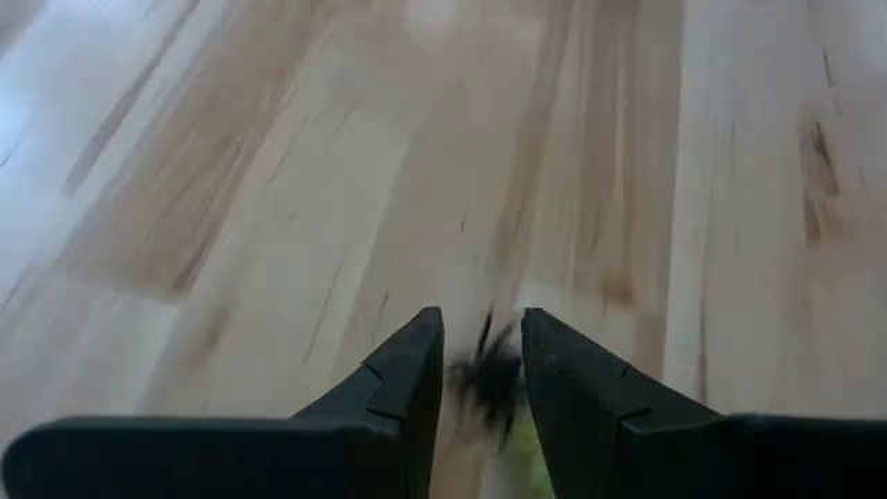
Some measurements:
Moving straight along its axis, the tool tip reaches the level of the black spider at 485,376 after 0.6cm.
